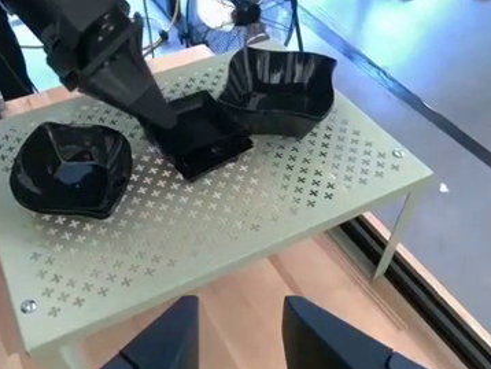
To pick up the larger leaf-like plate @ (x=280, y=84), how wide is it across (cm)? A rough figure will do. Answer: Roughly 9 centimeters.
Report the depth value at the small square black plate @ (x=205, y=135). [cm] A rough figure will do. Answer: That's 35 centimeters.
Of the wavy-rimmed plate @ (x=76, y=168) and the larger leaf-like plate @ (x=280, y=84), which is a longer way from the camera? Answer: The larger leaf-like plate is deeper.
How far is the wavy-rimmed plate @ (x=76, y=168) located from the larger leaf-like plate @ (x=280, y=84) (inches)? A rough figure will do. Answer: Roughly 7 inches.
